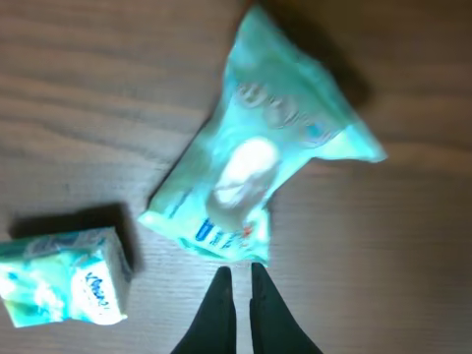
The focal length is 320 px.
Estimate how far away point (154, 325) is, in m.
0.23
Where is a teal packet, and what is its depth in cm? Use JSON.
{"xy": [60, 274], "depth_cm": 17.1}
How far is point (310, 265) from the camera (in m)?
0.21
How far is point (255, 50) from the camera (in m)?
0.14
